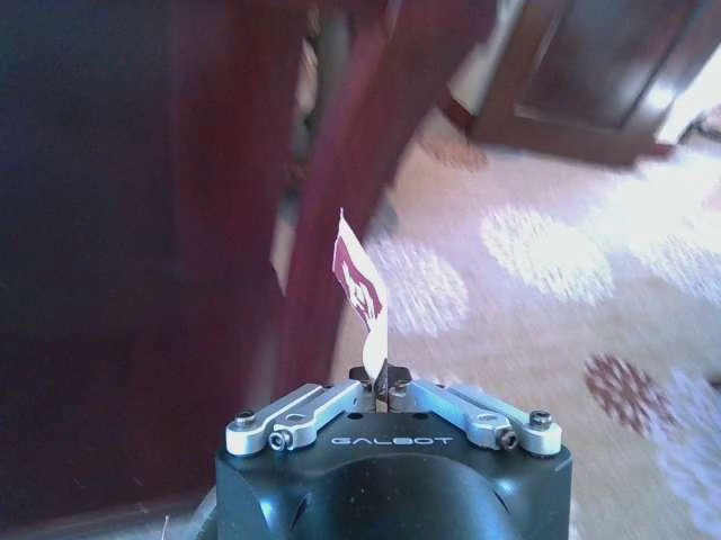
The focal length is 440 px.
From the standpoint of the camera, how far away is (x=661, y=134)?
87.73 inches

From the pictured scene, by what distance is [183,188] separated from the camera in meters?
0.724

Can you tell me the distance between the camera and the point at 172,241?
0.786 meters

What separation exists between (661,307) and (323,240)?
129.4cm

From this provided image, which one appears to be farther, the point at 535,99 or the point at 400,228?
the point at 535,99

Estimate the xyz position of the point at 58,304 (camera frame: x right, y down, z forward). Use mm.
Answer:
(-498, 52, 732)

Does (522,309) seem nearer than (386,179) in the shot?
No

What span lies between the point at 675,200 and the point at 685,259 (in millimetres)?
541

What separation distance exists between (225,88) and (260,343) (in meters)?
0.421

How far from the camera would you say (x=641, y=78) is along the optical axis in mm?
1799

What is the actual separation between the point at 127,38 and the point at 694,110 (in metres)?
2.726

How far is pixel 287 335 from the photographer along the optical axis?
1.627ft

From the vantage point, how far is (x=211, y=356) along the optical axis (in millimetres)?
739

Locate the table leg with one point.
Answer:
(332, 213)

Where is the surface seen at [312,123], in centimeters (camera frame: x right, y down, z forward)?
(-10.3, -35.9, 105.2)

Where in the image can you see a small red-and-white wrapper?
(361,293)

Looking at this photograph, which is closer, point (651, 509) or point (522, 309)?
point (651, 509)

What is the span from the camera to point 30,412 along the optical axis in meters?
0.605

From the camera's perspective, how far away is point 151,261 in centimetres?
80.2
